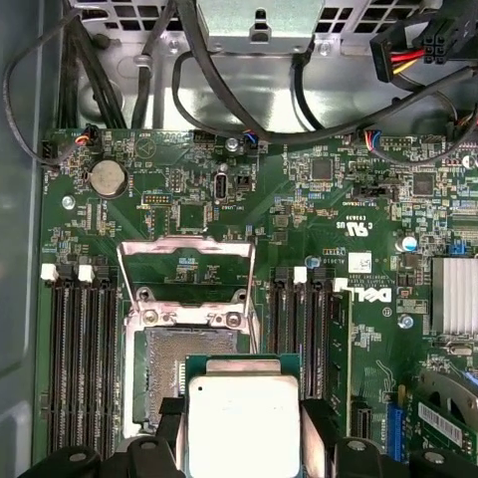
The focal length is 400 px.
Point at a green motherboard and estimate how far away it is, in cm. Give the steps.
Location: (348, 231)
Opposite edges: (39, 295), (439, 295)
Size in the image = 439 − 39 = 400 px
Physical size ≈ 22.6 cm
Depth = focal length × physical size ÷ size in the image = 400 × 22.6 ÷ 400 = 22.6 cm
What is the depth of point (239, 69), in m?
0.24
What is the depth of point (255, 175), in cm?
22.8
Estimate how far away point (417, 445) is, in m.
0.19
